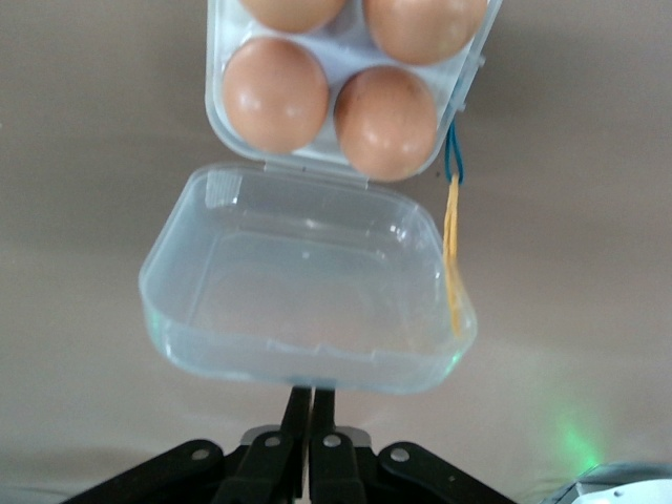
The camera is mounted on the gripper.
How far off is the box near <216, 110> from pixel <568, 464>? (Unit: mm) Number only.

583

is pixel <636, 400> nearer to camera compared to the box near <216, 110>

no

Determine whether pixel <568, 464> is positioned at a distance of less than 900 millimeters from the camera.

yes

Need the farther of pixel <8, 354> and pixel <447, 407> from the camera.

pixel <447, 407>

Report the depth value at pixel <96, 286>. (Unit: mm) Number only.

266

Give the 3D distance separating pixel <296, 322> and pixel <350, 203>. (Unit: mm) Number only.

65

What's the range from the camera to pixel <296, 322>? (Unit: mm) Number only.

201

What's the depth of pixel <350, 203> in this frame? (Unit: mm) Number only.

202

